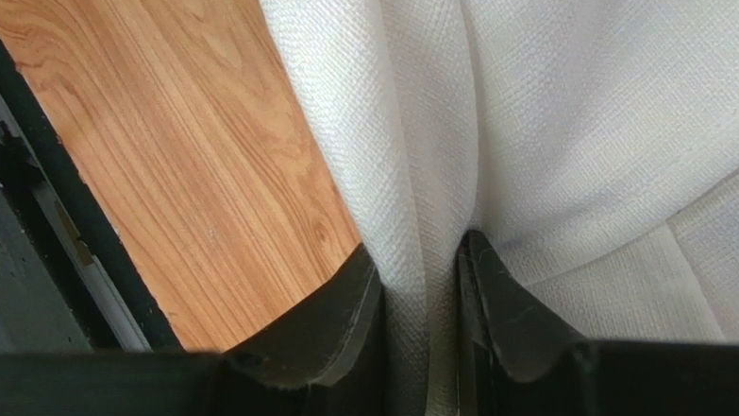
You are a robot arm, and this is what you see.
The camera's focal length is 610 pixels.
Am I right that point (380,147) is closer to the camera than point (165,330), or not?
yes
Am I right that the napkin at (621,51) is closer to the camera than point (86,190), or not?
yes
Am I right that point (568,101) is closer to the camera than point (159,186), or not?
yes
